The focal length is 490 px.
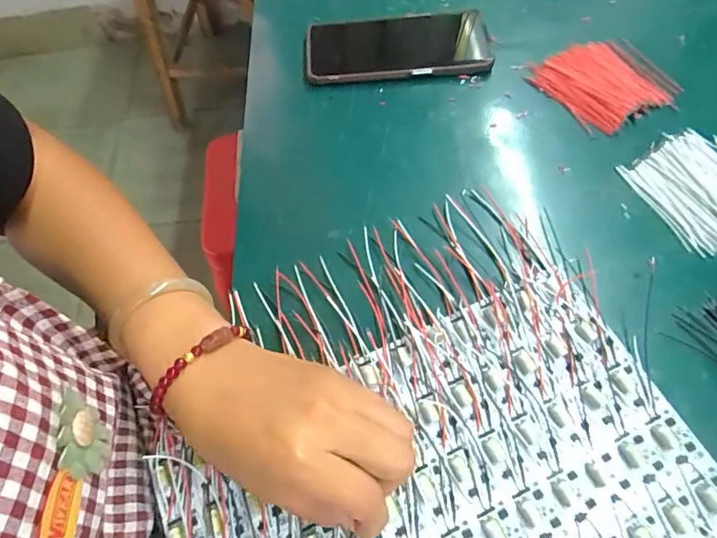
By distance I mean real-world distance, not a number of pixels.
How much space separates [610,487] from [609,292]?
0.125 m

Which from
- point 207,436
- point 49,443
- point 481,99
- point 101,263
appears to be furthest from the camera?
point 481,99

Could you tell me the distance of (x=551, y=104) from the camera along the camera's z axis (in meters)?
0.405

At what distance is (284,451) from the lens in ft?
0.697

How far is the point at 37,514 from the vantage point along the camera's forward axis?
18.3 cm

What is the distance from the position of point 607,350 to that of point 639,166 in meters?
0.150

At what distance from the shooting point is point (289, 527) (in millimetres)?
270

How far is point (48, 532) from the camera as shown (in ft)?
0.608

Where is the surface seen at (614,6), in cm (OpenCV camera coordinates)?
(23.9, -24.6, 45.5)

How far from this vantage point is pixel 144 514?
0.920ft

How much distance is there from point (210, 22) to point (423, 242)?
160.7cm

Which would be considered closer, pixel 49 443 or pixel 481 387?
pixel 49 443

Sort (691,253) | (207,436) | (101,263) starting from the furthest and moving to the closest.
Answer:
(691,253)
(101,263)
(207,436)

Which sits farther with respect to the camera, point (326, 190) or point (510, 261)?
point (326, 190)

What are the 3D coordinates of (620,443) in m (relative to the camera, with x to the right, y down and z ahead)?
(0.150, 0.099, 0.278)

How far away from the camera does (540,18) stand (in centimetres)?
45.3

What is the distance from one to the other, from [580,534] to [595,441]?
1.99 inches

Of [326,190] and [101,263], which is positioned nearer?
[101,263]

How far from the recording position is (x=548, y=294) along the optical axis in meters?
0.318

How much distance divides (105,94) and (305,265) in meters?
1.686

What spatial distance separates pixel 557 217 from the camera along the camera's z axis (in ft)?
1.149

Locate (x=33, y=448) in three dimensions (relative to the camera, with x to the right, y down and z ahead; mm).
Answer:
(-124, 69, 186)

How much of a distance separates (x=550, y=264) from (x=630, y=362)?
77mm
